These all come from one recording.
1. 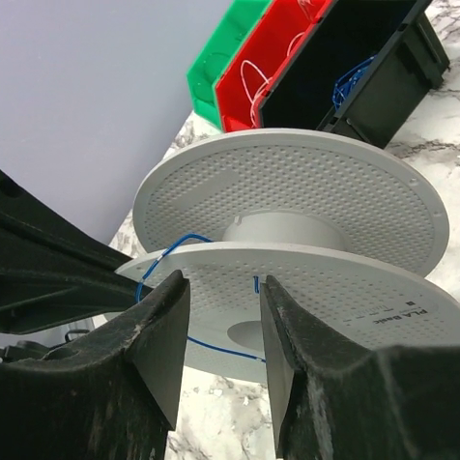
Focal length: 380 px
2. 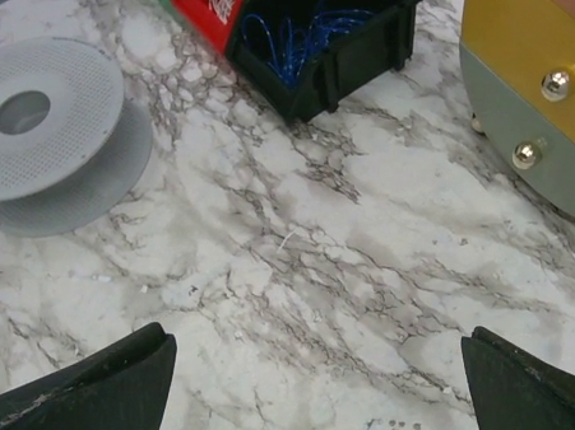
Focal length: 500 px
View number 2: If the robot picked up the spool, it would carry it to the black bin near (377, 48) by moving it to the right in the frame.
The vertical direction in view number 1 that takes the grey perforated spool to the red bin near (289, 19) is up.
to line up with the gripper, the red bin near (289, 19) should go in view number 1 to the left.
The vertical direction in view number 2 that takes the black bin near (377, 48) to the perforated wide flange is down.
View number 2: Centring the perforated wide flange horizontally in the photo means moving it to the right.
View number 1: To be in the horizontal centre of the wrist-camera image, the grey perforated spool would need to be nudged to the left.
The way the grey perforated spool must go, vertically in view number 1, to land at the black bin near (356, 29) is up.
